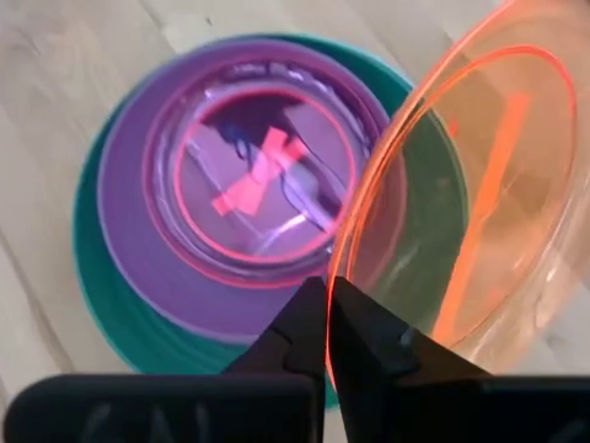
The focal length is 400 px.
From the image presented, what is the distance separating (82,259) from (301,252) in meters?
0.140

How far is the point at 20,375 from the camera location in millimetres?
272

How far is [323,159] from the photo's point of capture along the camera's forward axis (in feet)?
0.907

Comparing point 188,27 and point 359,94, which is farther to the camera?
point 188,27

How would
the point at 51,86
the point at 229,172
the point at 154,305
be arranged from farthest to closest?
the point at 51,86, the point at 229,172, the point at 154,305

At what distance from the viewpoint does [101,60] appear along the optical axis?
1.054ft

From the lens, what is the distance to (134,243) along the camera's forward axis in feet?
0.816

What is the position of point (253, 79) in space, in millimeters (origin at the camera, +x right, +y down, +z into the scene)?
(-29, -100, 280)

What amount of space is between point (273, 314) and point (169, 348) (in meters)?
0.071

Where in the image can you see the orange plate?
(505, 185)

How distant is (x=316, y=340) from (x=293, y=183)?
0.693 ft

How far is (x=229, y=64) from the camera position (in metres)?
0.270

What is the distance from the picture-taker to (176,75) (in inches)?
10.52

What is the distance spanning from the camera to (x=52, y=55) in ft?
1.058

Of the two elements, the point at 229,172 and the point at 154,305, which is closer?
the point at 154,305

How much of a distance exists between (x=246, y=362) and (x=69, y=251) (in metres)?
0.278

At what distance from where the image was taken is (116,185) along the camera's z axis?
25.5cm

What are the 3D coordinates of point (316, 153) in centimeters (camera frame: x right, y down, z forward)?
(1.5, -4.7, 27.8)
